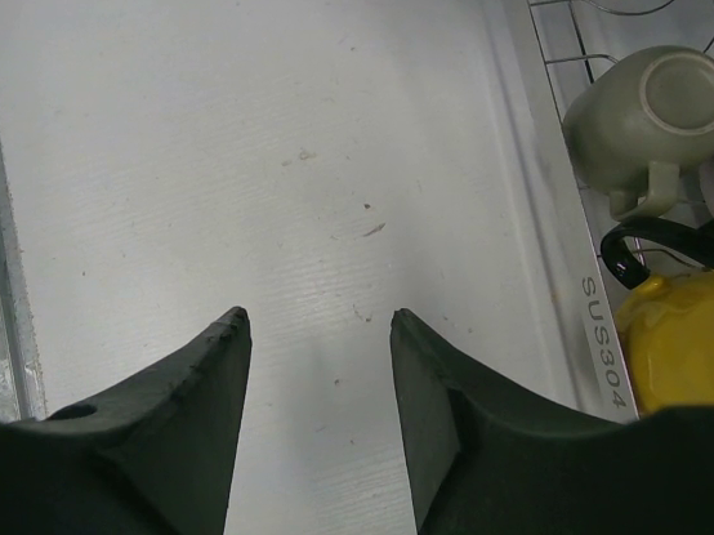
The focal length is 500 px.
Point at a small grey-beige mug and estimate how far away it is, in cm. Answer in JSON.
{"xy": [656, 115], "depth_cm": 22.1}
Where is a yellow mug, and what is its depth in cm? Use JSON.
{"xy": [674, 321], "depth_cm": 20.8}
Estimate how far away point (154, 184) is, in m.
0.334
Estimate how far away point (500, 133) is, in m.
0.327
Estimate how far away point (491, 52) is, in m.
0.335
